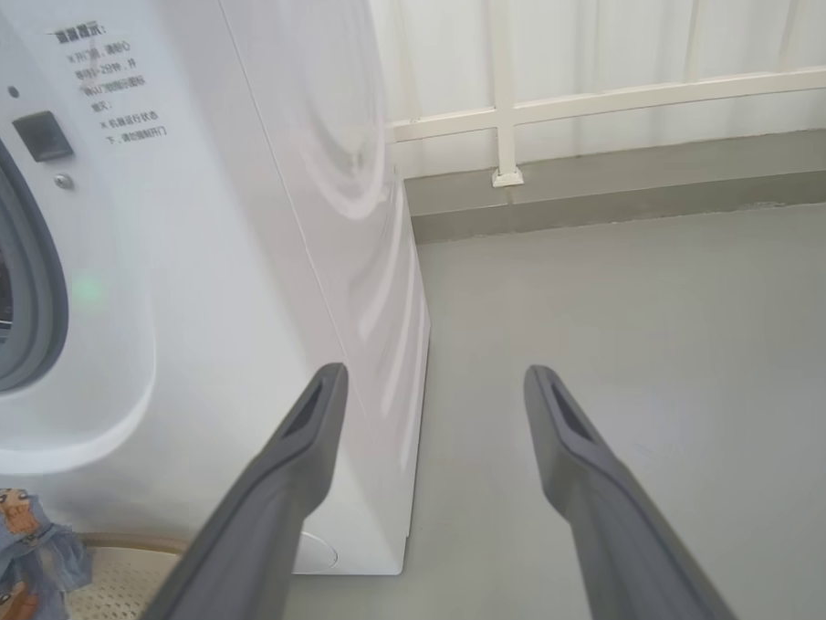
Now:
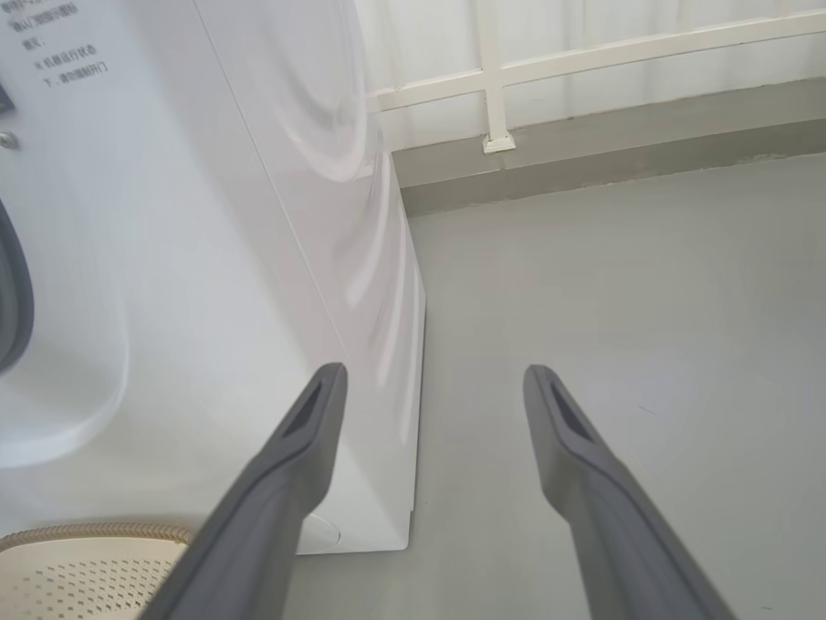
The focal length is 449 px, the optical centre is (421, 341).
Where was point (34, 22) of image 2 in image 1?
[104, 89]
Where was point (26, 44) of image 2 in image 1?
[95, 106]
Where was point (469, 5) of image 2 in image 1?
[486, 48]
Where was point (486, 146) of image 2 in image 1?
[496, 180]
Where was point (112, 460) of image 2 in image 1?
[126, 473]
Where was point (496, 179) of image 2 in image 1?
[504, 212]
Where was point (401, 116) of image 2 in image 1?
[415, 147]
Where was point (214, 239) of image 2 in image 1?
[245, 279]
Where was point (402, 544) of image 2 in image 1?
[397, 569]
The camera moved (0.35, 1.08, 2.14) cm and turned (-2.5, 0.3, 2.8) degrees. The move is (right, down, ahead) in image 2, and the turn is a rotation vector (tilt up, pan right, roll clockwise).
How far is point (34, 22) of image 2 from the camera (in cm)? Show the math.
Same point in image 1: (104, 89)
Lens distortion: too large to triangulate
Depth by eye ≈ 16.2 cm
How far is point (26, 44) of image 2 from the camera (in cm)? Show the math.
Same point in image 1: (95, 106)
Lens distortion: too large to triangulate
Depth by eye ≈ 16.6 cm
